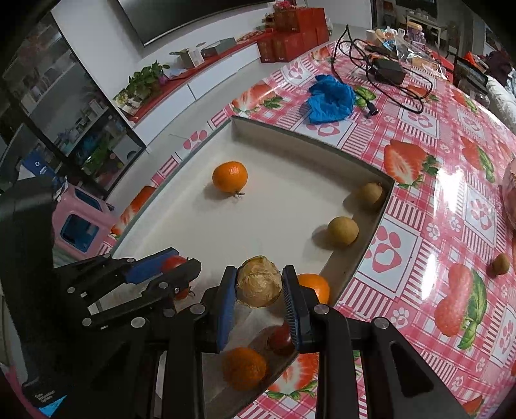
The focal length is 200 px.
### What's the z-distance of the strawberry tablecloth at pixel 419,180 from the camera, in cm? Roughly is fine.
~17 cm

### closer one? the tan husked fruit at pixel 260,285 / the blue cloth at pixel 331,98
the tan husked fruit

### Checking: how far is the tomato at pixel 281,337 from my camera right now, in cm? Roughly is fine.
~13 cm

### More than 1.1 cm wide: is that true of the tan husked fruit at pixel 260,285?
yes

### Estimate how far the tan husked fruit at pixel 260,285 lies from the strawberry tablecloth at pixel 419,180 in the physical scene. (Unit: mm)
~211 mm

